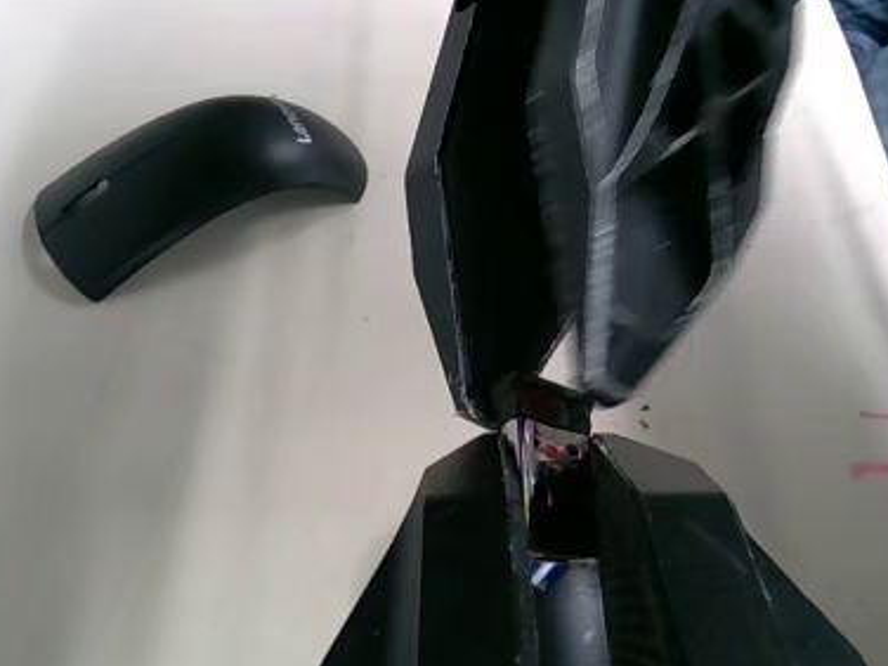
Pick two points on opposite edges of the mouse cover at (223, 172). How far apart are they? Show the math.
Real size ≈ 10.5 cm
Edge pixels: (40, 243), (335, 129)
Apparent size = √((335 − 40)² + (243 − 129)²) = 316 px
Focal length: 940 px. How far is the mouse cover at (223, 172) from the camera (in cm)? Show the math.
Distance from the camera = focal length × real size / apparent size = 940 × 10.5 / 316 = 31.2 cm
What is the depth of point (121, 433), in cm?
26.4
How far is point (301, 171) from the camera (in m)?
0.316
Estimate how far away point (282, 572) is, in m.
0.239
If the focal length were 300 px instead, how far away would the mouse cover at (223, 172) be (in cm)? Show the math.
Distance from the camera = focal length × real size / apparent size = 300 × 10.5 / 316 = 10.0 cm
